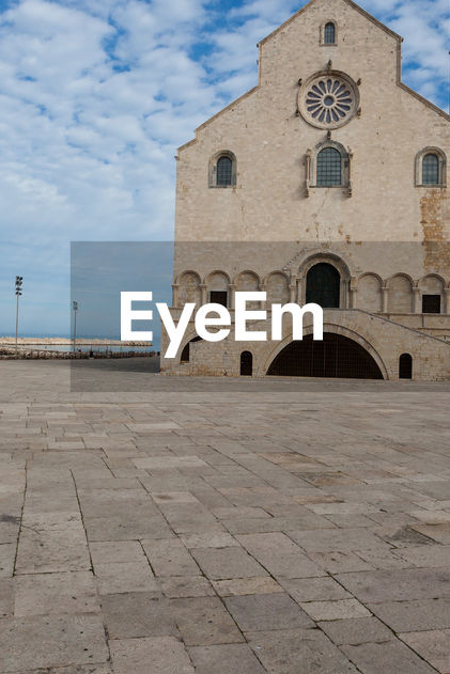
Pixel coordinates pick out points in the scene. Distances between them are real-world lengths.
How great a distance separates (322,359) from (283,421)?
18013mm

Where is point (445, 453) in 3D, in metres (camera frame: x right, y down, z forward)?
(3.35, 1.76, 10.44)

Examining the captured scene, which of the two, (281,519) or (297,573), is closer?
(297,573)

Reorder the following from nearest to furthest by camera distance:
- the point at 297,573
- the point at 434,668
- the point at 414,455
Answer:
the point at 434,668, the point at 297,573, the point at 414,455

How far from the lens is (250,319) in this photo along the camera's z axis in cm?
3022

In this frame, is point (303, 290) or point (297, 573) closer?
point (297, 573)

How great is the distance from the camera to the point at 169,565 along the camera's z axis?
17.0 ft

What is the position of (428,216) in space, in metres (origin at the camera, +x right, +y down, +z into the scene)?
(10.59, -6.34, 35.34)

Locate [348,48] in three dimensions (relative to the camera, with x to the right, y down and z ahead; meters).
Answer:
(6.62, -15.46, 35.78)

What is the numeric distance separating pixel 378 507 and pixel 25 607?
3.87 meters

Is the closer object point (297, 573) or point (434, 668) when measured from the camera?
point (434, 668)

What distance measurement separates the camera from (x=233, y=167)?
36.1 metres

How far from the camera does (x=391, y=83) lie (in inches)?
1399

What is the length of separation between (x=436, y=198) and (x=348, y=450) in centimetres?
2799

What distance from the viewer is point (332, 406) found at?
17964 mm

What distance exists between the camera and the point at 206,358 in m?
30.8

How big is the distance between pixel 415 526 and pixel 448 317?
27.6m

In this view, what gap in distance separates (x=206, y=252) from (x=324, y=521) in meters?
30.2

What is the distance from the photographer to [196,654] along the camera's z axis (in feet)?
12.4

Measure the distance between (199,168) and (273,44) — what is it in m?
7.87

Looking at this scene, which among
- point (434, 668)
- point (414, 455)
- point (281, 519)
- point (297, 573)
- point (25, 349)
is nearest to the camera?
point (434, 668)

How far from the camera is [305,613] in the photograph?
14.2 feet

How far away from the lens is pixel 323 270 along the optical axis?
35.9 metres
